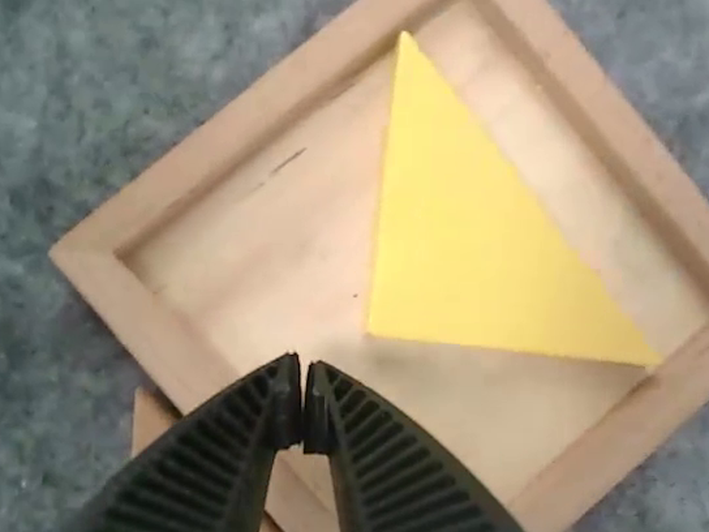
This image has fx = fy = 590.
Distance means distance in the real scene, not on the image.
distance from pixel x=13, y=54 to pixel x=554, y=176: 14.1 cm
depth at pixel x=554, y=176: 15.3 cm
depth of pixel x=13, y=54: 14.9 cm
